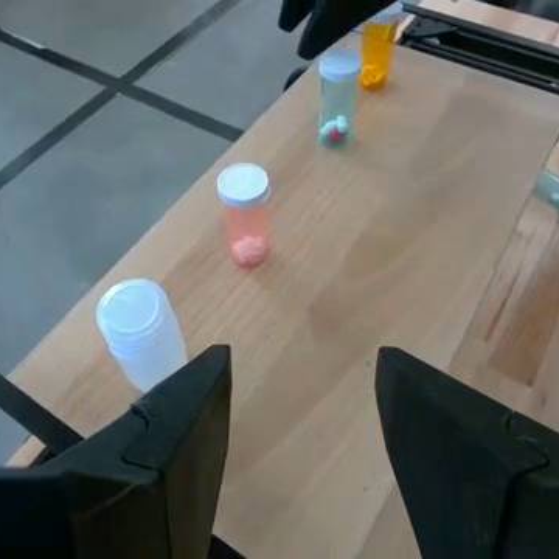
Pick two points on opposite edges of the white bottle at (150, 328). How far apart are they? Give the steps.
Actual size ~ 3.2 cm
Endpoints: (109, 347), (176, 317)
Apparent size = sqrt((176 - 109)**2 + (347 - 317)**2) = 73 px
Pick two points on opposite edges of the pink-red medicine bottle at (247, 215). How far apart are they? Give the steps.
Actual size ~ 2.2 cm
Endpoints: (225, 215), (267, 215)
Apparent size = 267 - 225 = 42 px
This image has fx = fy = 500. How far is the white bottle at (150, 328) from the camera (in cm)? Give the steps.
Depth = focal length * actual size / apparent size = 500 * 3.2 / 73 = 21.9 cm
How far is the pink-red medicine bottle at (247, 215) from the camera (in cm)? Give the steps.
Depth = focal length * actual size / apparent size = 500 * 2.2 / 42 = 26.2 cm
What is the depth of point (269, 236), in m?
0.313
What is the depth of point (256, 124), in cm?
37.2
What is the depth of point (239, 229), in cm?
27.5
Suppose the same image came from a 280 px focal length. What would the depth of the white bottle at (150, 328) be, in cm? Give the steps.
Depth = focal length * actual size / apparent size = 280 * 3.2 / 73 = 12.3 cm
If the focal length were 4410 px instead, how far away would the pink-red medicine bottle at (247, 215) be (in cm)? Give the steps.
Depth = focal length * actual size / apparent size = 4410 * 2.2 / 42 = 231.0 cm
